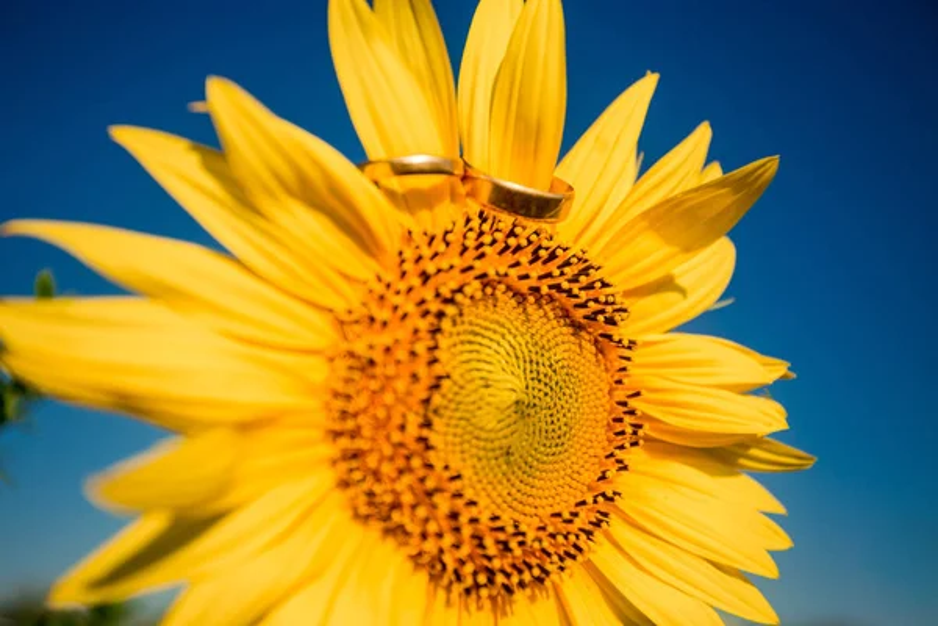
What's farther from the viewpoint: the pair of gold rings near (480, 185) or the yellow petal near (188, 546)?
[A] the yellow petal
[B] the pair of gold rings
B
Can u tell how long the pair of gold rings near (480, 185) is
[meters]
0.04 m
